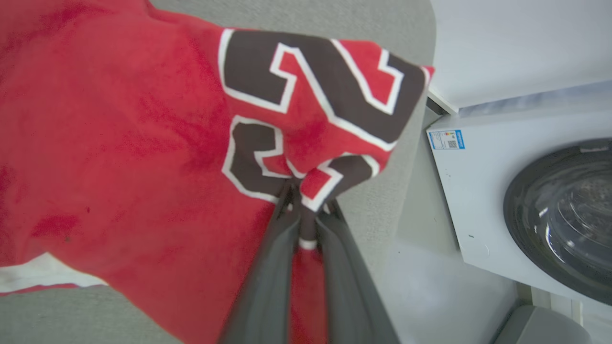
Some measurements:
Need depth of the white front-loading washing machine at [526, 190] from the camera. Approximately 63.8 cm.
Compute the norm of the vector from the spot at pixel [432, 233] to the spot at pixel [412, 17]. They're about 84.6 cm apart.
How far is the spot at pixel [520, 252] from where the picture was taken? Looks like 75.6 cm.
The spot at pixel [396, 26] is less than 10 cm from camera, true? no
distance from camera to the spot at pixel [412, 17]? The depth is 30.2 cm.
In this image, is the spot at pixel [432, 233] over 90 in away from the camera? no
